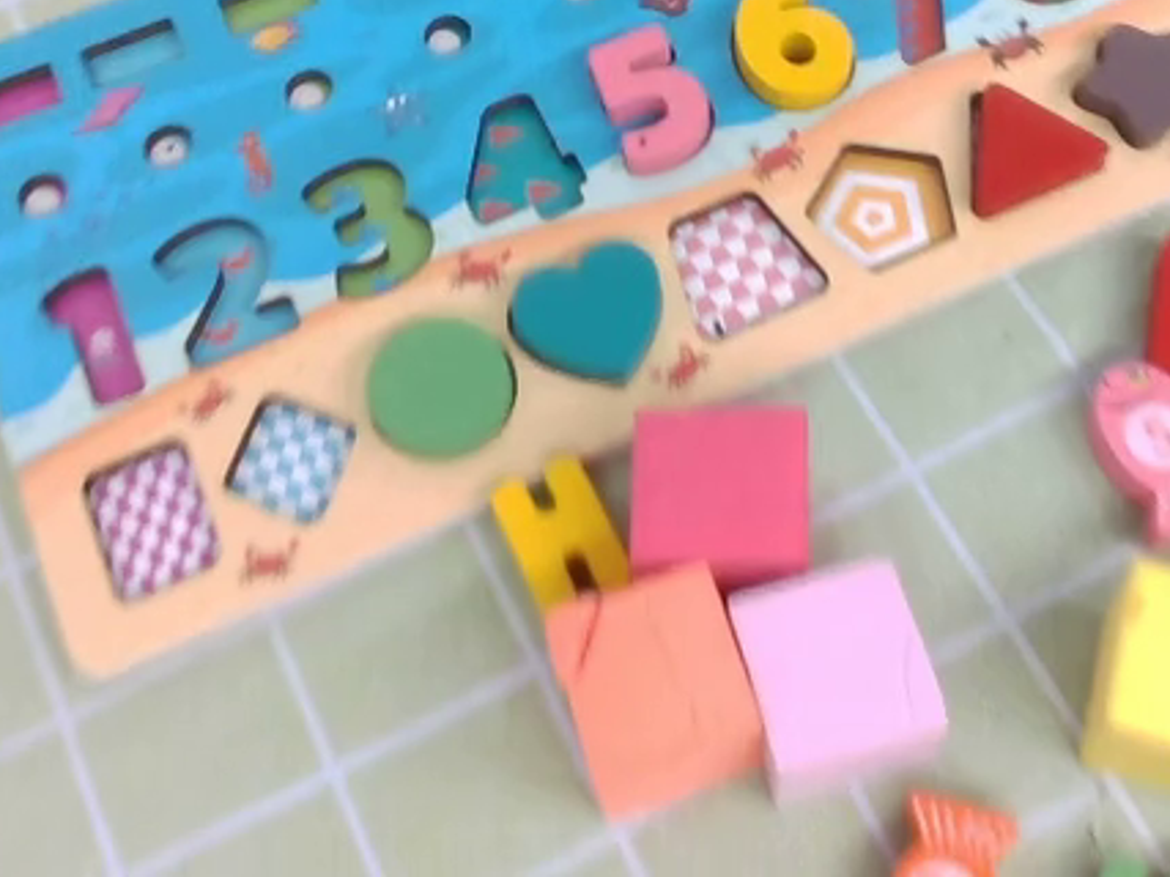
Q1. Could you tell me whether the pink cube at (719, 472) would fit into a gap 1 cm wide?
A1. no

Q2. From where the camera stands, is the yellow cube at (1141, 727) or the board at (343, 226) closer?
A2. yellow cube

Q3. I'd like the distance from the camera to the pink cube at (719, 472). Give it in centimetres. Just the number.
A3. 34.4

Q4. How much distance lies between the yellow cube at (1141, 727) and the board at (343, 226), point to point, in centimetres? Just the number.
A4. 22.0

